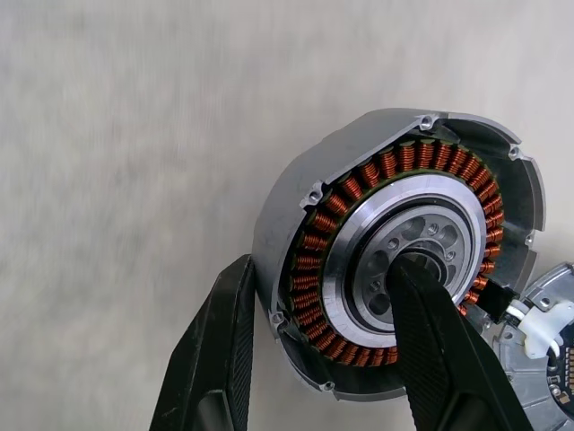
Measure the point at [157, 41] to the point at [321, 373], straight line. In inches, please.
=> roughly 4.5 in
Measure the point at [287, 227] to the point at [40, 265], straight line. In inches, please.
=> roughly 3.3 in
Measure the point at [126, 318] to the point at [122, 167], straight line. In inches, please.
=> roughly 2.0 in
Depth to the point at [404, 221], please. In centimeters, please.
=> roughly 9.0 cm
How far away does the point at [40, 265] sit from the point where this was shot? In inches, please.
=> roughly 4.4 in
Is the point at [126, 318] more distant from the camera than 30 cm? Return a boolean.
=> false
